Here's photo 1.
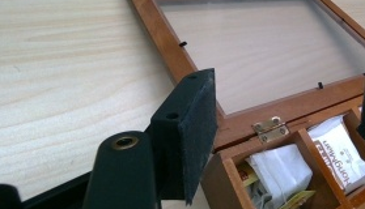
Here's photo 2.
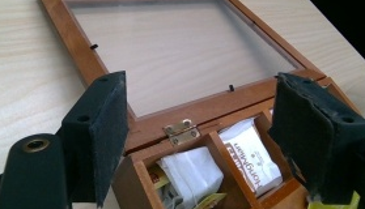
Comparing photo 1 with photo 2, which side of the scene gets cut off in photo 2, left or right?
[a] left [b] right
a
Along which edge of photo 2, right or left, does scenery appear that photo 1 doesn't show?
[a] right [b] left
a
